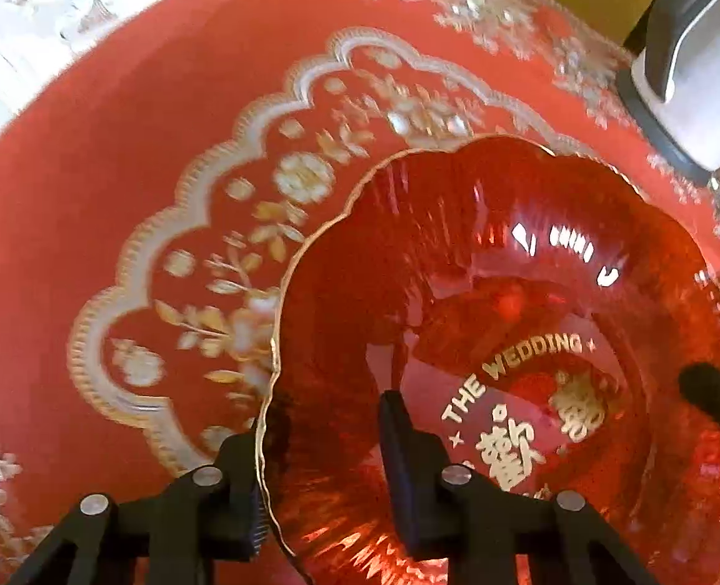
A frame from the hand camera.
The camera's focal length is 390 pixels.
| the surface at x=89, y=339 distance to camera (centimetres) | 14 |
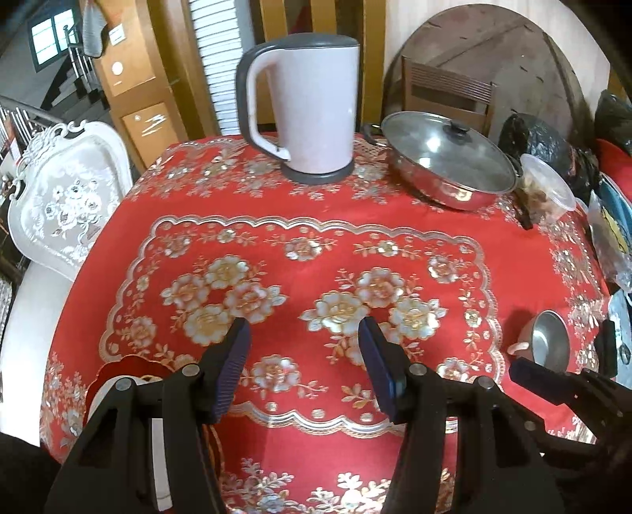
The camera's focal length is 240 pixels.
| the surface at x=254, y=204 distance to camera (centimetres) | 39 |
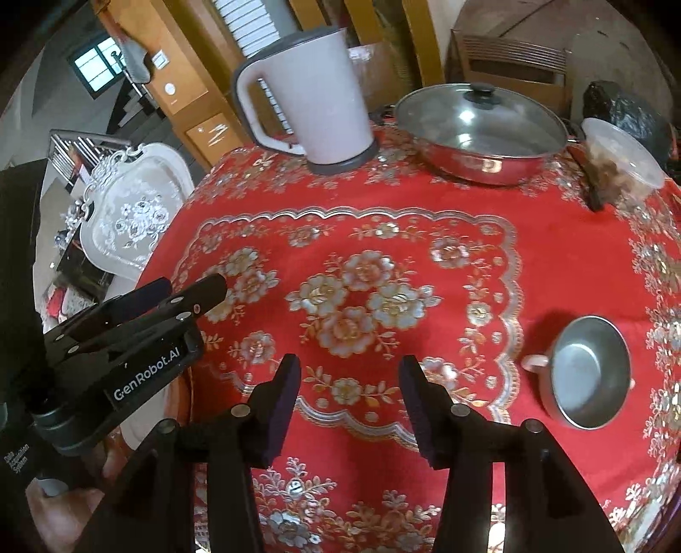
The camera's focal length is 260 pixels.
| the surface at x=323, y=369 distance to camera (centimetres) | 27 |
